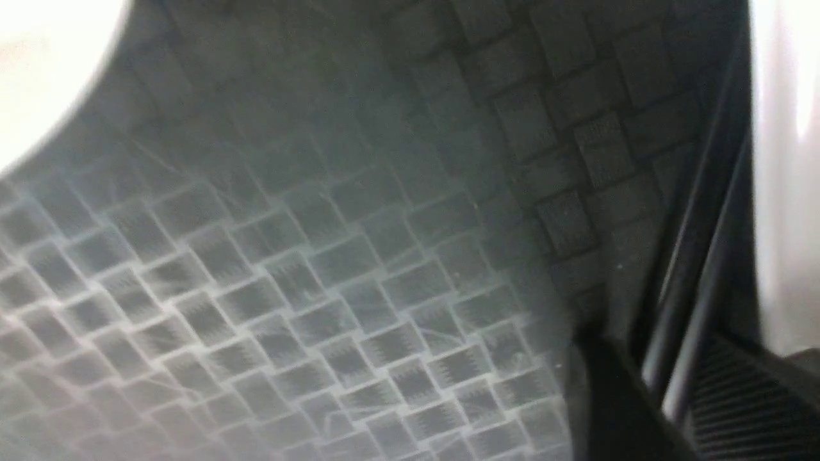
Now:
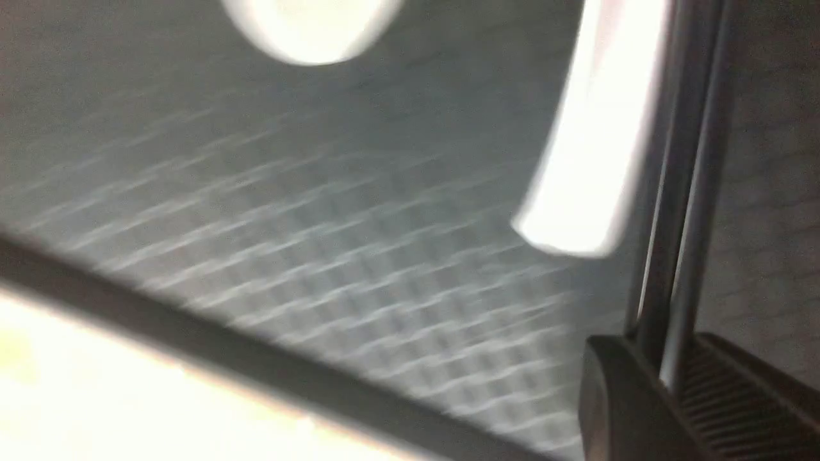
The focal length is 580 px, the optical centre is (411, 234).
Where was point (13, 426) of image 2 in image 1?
out of view
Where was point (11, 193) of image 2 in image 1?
out of view
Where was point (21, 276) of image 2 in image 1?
out of view
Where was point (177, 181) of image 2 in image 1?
out of view
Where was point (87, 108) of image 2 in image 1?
out of view
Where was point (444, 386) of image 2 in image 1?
out of view
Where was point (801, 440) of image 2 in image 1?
on the gripper
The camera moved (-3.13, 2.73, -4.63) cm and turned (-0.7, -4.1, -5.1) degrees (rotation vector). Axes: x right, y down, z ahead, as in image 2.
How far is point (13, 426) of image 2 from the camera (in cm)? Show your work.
Same point in image 1: out of view, so can't triangulate
Estimated depth: about 22.7 cm
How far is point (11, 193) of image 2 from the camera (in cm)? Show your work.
Same point in image 1: out of view, so can't triangulate
Estimated depth: about 17.2 cm
